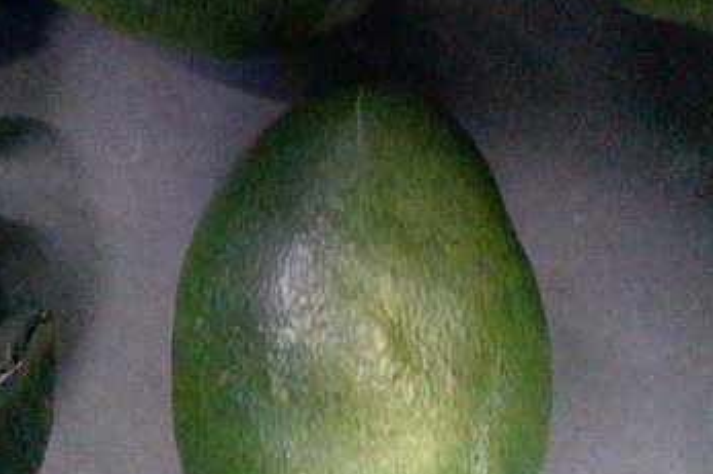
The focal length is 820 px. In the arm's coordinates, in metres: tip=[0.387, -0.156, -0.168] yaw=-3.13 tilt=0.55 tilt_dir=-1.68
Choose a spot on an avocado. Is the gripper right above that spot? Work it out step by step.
Avocado: pixel (362, 362)
Where the gripper would land: (384, 332)
Offset right in the picture ≈ -0.003 m
Offset up in the picture ≈ -0.003 m
Picture right, in the arm's axes = (cos(yaw), sin(yaw)) = (cos(-3.13), sin(-3.13)) = (-1.000, -0.012)
Picture up, in the arm's axes = (-sin(yaw), cos(yaw)) = (0.012, -1.000)
Move = offset right × picture right + offset up × picture up = -0.003 × (-1.000, -0.012) + (-0.003) × (0.012, -1.000) = (0.003, 0.003) m
Target = tip + move = (0.387, -0.156) + (0.003, 0.003) = (0.390, -0.153) m
Length of the move = √(0.003² + 0.003²) = 0.004 m
Lined up (within 0.02 m)? 0.004 < 0.02, so yes
